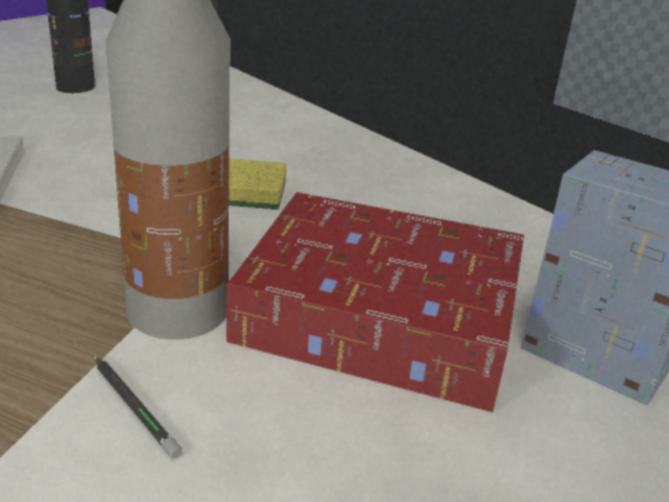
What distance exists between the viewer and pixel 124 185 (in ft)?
1.763

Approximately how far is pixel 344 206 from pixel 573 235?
0.208 metres

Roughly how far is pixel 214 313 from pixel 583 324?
280 mm

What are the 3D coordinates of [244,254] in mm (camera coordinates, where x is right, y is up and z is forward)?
(-87, -3, 717)

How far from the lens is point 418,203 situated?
835mm

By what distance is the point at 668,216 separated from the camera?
0.519 m

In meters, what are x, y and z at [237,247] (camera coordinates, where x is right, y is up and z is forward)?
(-0.095, 0.003, 0.727)

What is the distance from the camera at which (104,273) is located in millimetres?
668

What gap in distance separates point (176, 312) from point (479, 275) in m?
0.240

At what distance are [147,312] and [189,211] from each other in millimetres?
100

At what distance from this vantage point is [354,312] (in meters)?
0.551

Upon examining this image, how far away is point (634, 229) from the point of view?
53.5 cm

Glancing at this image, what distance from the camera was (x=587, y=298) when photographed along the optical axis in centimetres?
57.5

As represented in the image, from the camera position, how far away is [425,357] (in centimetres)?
55.1

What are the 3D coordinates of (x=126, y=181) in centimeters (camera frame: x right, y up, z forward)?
(-15.2, 5.1, 53.2)

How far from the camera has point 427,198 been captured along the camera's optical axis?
0.848 m
